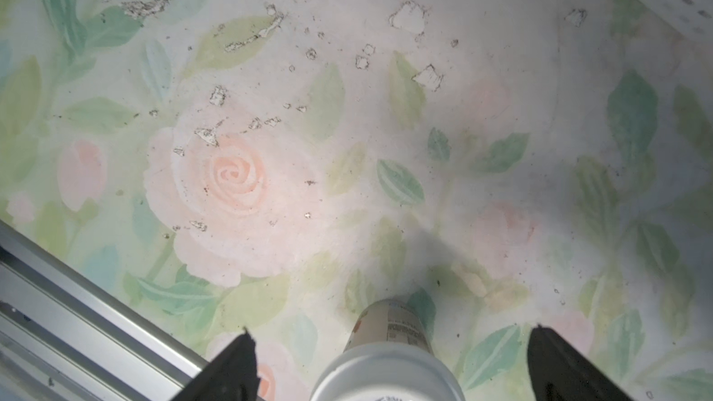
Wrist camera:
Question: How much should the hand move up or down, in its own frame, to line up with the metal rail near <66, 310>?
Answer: Down: 84mm.

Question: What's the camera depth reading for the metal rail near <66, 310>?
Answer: Approximately 206mm.

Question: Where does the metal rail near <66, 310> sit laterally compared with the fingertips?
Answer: Left: 218mm.

